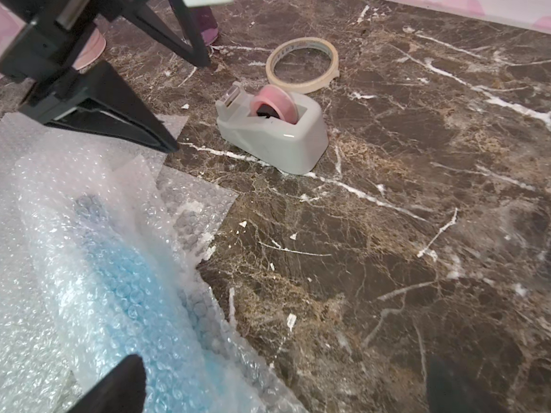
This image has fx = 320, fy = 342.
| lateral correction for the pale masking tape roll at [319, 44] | right |
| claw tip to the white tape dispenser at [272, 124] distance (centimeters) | 22.3 |
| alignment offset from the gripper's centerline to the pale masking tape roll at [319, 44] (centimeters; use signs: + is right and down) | [4.4, -6.4] |
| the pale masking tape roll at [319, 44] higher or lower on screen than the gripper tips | higher |
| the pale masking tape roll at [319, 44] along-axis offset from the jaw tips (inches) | 15.2 |
